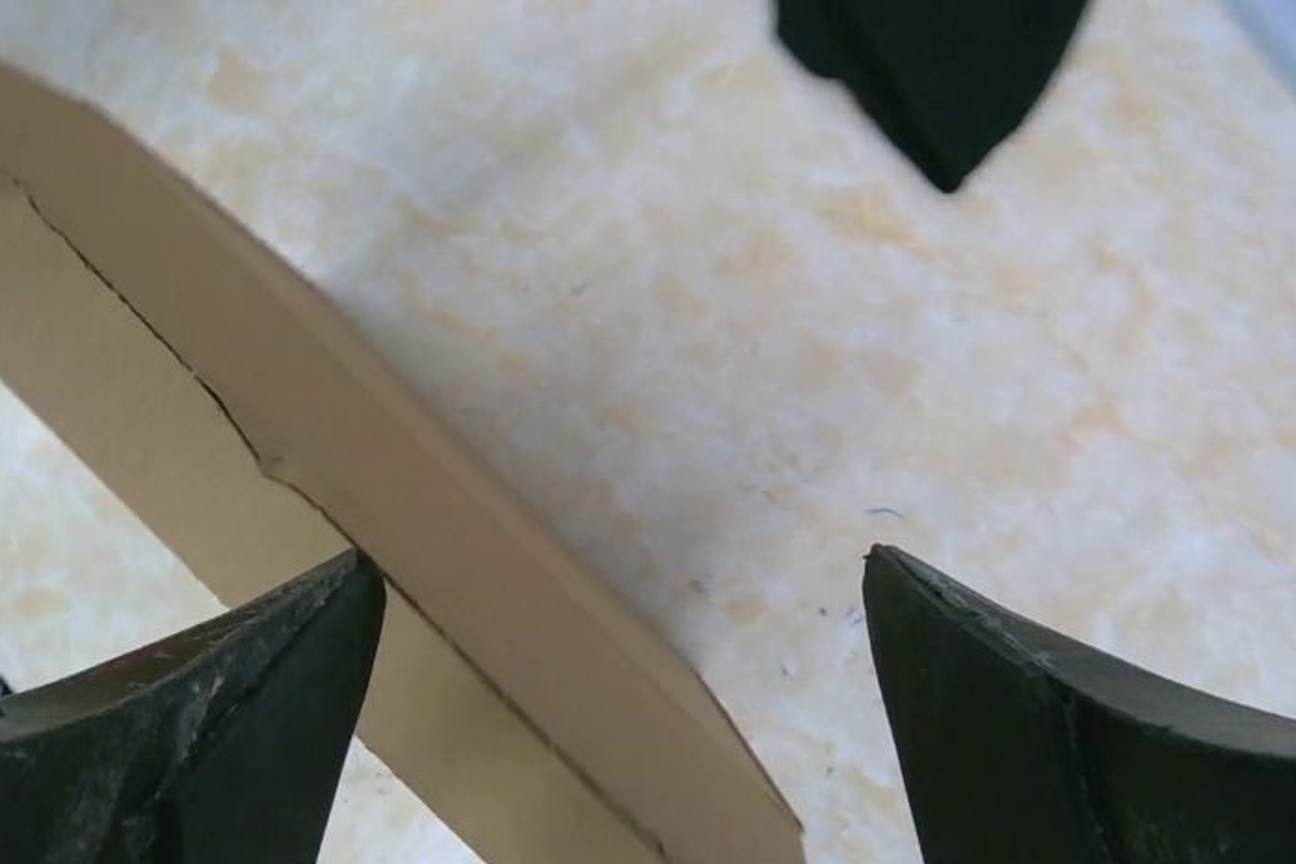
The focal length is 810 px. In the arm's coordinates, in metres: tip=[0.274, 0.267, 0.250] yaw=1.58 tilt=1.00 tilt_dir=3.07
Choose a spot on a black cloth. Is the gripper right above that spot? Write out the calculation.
Black cloth: pixel (943, 64)
Spot straight below the gripper: (568, 555)
Gap right in the image ≈ 0.187 m
Gap up in the image ≈ 0.252 m
Image right, in the arm's axes = (cos(yaw), sin(yaw)) = (cos(1.58), sin(1.58)) = (-0.009, 1.000)
Image up, in the arm's axes = (-sin(yaw), cos(yaw)) = (-1.000, -0.009)
Move = gap right × image right + gap up × image up = 0.187 × (-0.009, 1.000) + 0.252 × (-1.000, -0.009) = (-0.254, 0.185) m
New position = tip + move = (0.274, 0.267) + (-0.254, 0.185) = (0.020, 0.452) m
Distance to move = √((-0.254)² + 0.185²) = 0.314 m
Lined up (within 0.02 m)? 0.314 ≥ 0.02, so no
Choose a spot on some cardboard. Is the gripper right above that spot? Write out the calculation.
Cardboard: pixel (56, 292)
Spot straight below the gripper: (568, 555)
Gap right in the image ≈ -0.116 m
Gap up in the image ≈ 0.054 m
Image right, in the arm's axes = (cos(yaw), sin(yaw)) = (cos(1.58), sin(1.58)) = (-0.009, 1.000)
Image up, in the arm's axes = (-sin(yaw), cos(yaw)) = (-1.000, -0.009)
Move = gap right × image right + gap up × image up = -0.116 × (-0.009, 1.000) + 0.054 × (-1.000, -0.009) = (-0.053, -0.116) m
New position = tip + move = (0.274, 0.267) + (-0.053, -0.116) = (0.221, 0.151) m
Distance to move = √((-0.053)² + (-0.116)²) = 0.128 m
Lined up (within 0.02 m)? 0.128 ≥ 0.02, so no
